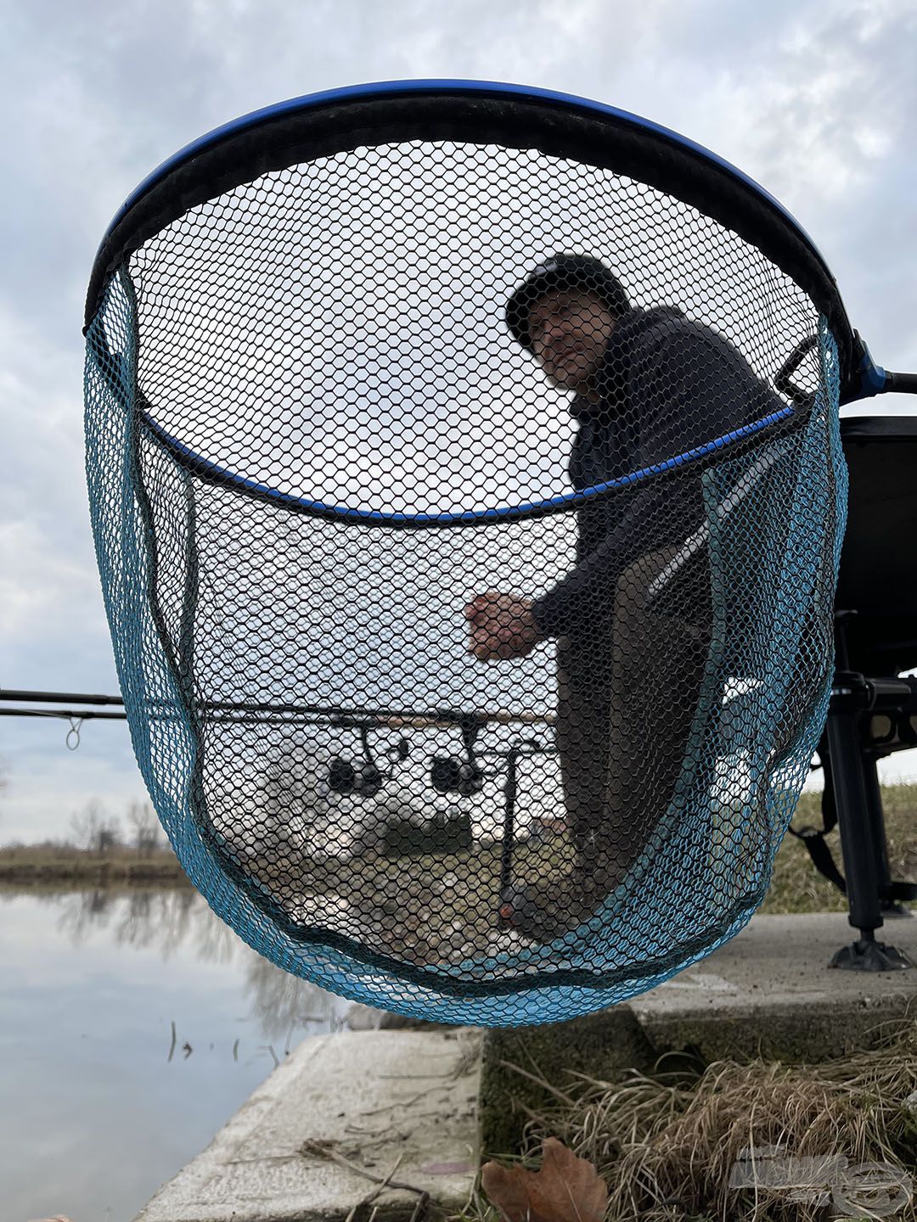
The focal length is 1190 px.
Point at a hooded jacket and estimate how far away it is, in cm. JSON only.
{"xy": [635, 434], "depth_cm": 194.2}
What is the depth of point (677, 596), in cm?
200.3
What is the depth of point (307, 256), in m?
1.773
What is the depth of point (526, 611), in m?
1.852
